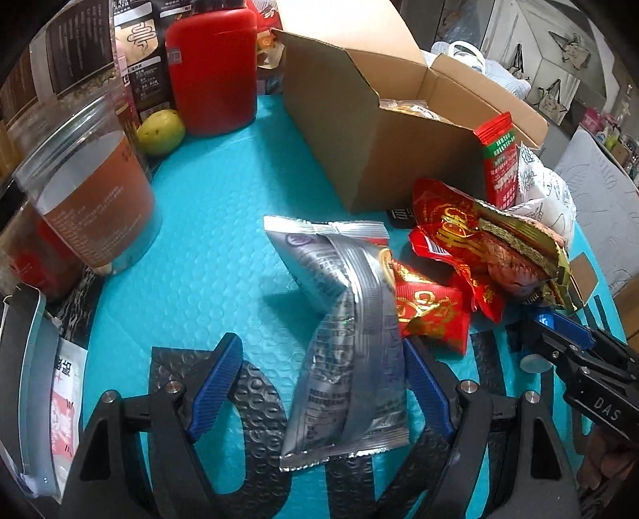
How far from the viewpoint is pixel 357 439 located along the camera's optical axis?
92 millimetres

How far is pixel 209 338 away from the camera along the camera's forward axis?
4.80 inches

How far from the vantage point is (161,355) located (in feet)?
0.37

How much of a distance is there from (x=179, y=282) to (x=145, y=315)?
32mm

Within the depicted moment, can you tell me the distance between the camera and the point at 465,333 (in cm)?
12.3

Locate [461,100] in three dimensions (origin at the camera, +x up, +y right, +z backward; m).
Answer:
(0.244, 0.205, -0.245)

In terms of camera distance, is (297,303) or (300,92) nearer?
(297,303)

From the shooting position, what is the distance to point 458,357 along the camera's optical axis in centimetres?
12.7

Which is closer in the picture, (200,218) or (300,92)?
(200,218)

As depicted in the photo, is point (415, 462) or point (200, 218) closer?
point (415, 462)

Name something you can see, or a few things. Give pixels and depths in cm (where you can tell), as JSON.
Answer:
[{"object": "red canister", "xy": [216, 68]}, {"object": "open cardboard box", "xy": [380, 132], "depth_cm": 12.0}, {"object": "green fruit", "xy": [160, 128], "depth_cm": 18.3}, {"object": "silver foil packet", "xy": [348, 359], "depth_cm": 8.3}]

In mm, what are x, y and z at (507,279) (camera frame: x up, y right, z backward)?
(-6, 118, -120)

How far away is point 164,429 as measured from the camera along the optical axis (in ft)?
0.16

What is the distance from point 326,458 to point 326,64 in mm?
238

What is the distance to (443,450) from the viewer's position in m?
0.10

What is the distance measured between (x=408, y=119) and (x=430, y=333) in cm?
11.7

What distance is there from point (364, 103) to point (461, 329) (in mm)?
141

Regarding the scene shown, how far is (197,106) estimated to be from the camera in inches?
7.71
